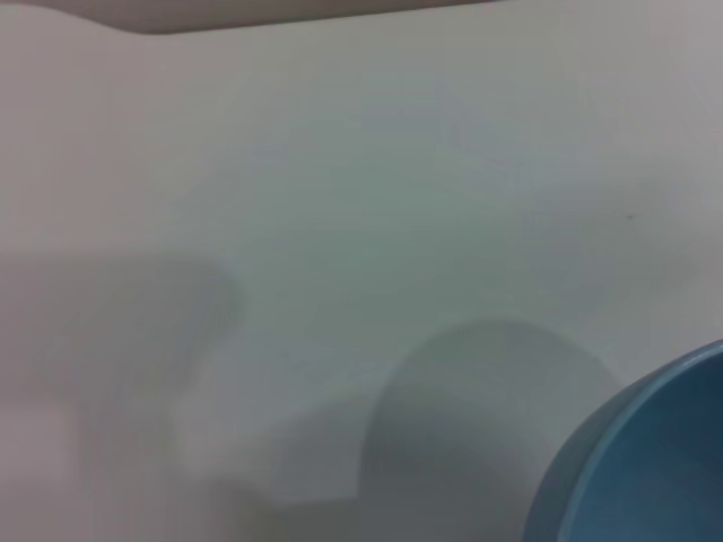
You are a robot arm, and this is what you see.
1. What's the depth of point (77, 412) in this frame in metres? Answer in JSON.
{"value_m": 0.227}
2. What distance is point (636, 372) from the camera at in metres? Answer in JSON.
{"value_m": 0.304}
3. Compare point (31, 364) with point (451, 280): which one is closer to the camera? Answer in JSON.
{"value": "point (31, 364)"}
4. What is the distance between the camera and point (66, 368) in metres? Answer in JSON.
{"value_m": 0.231}
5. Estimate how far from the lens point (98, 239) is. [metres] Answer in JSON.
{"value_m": 0.254}
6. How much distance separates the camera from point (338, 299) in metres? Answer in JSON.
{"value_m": 0.272}
